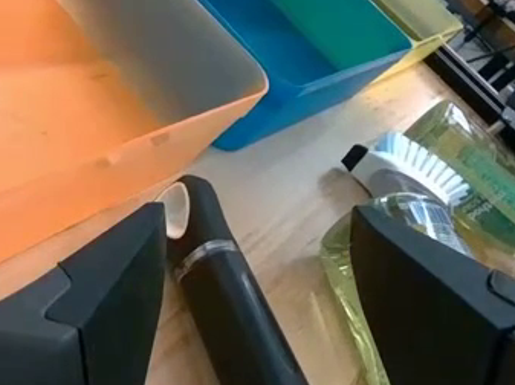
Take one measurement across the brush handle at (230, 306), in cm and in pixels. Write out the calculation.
Real size ≈ 3.0 cm
Opposite edges: (196, 324), (261, 292)
Size in pixels = √((261 - 196)² + (324 - 292)²) = 72 px
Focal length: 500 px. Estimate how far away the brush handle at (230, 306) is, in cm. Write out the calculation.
Distance from the camera = focal length × real size / size in pixels = 500 × 3.0 / 72 = 20.8 cm
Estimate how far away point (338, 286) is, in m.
0.275
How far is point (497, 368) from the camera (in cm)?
6.0
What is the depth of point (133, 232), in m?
0.087
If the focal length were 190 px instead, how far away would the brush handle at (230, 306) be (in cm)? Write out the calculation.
Distance from the camera = focal length × real size / size in pixels = 190 × 3.0 / 72 = 7.9 cm
